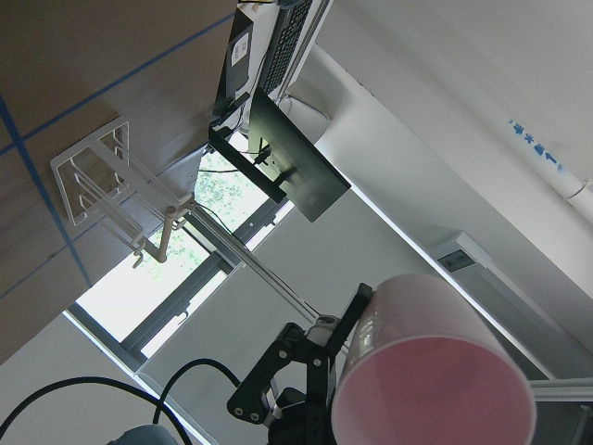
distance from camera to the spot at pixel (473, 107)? 2.33 meters
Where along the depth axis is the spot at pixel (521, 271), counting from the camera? 2.45 meters
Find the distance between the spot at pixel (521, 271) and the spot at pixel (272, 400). 2.50 meters
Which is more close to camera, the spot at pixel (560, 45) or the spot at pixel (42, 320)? The spot at pixel (42, 320)
